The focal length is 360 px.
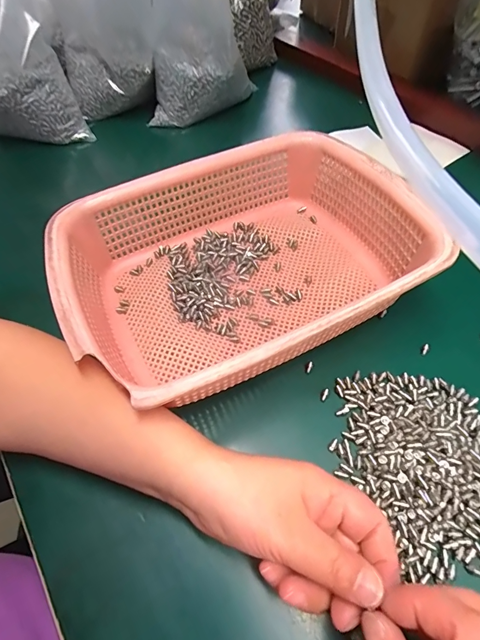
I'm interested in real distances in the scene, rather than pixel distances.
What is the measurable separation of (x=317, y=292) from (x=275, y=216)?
4.38 inches

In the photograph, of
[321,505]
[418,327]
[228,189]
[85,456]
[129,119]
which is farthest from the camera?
[129,119]

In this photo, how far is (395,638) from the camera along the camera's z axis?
0.531 ft

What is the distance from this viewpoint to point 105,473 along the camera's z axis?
9.30 inches

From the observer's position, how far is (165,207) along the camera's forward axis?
0.363 m

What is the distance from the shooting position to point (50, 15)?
0.471m

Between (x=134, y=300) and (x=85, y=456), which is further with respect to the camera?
(x=134, y=300)

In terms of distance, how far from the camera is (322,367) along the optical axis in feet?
1.002

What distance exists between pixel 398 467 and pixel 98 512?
0.208 m

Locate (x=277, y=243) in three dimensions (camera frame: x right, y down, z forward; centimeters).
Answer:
(3.9, -8.0, 38.9)

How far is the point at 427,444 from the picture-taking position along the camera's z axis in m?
0.264

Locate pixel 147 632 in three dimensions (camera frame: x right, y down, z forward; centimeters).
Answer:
(-5.6, 18.9, 21.5)

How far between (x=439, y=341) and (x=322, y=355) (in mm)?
103

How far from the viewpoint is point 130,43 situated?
1.626ft

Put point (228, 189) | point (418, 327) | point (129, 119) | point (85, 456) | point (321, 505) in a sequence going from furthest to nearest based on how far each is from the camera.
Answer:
point (129, 119)
point (228, 189)
point (418, 327)
point (85, 456)
point (321, 505)

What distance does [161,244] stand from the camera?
15.12 inches

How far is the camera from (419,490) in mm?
245

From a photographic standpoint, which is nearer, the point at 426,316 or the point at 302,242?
the point at 426,316

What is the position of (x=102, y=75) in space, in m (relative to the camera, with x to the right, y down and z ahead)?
(-0.192, -0.339, 0.510)

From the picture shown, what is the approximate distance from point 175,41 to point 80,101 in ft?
0.525

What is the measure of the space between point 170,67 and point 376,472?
20.80 inches

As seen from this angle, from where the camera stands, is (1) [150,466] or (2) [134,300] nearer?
(1) [150,466]

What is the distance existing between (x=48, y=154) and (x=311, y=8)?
567mm
